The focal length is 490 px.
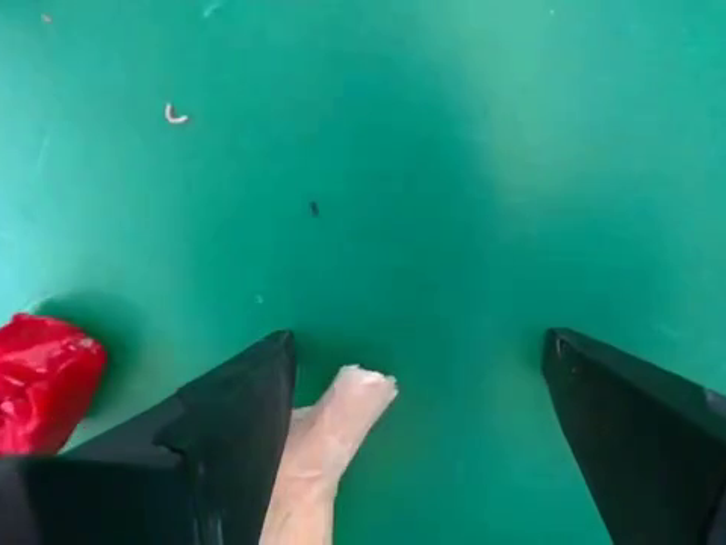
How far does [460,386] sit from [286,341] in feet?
0.14

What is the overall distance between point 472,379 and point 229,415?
0.06 metres

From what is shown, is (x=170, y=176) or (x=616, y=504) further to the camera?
(x=170, y=176)

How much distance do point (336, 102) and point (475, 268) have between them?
45mm

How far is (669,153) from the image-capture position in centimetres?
9.8

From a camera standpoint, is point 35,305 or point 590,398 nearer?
point 590,398

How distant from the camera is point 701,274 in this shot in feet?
0.34

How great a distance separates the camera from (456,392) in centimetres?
11.4

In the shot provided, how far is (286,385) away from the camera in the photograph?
9.6 centimetres

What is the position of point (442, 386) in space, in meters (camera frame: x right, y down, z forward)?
(0.018, 0.027, 0.114)

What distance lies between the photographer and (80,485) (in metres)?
0.04

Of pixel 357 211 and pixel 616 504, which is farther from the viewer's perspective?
pixel 357 211

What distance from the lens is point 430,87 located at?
98 mm

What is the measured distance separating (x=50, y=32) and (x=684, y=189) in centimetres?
13.4

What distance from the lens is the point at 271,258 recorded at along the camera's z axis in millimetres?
108

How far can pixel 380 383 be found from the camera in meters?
0.11

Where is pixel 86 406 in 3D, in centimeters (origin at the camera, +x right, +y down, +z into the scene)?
(-6.5, 3.1, 11.4)
